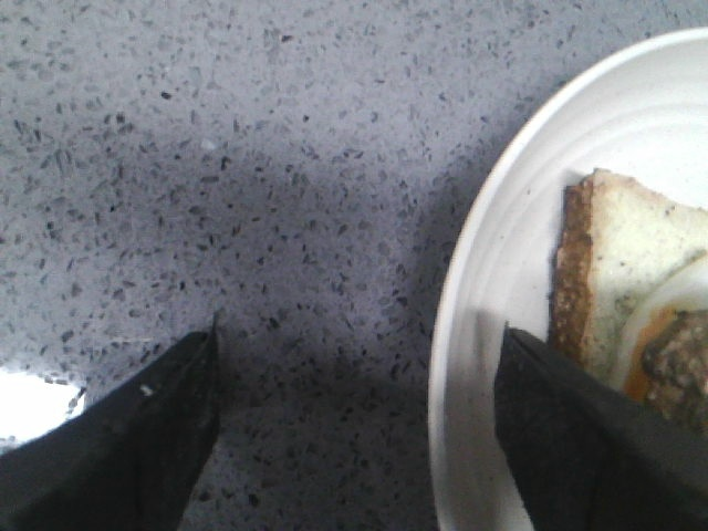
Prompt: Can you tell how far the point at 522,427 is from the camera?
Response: 9.7 cm

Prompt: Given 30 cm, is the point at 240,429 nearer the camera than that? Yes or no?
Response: yes

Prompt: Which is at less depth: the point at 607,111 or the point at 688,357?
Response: the point at 688,357

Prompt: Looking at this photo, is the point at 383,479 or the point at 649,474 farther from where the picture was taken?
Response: the point at 383,479

